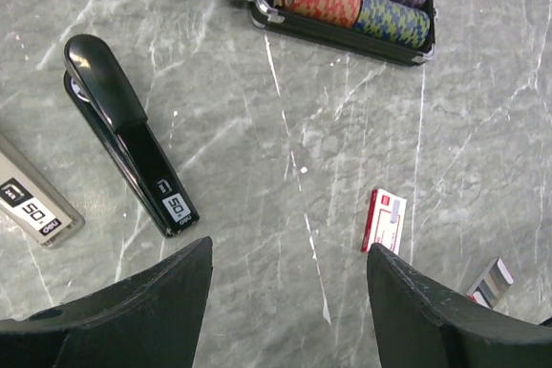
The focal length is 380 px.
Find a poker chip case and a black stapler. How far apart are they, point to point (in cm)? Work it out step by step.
Poker chip case: pixel (315, 31), depth ≈ 36.4 cm
Black stapler: pixel (127, 134), depth ≈ 25.2 cm
Gap in the image plane ≈ 17.9 cm
Depth gap = 36.4 - 25.2 = 11.2 cm
Straight-line distance = √(gap in the image plane² + depth gap²) = √(17.9² + 11.2²) = 21.1 cm
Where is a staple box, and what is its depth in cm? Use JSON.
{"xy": [384, 220], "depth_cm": 38.7}
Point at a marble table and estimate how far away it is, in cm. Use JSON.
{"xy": [477, 115], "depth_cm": 48.4}
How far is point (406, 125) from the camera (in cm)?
43.0
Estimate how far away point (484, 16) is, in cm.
51.4
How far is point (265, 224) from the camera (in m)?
0.34
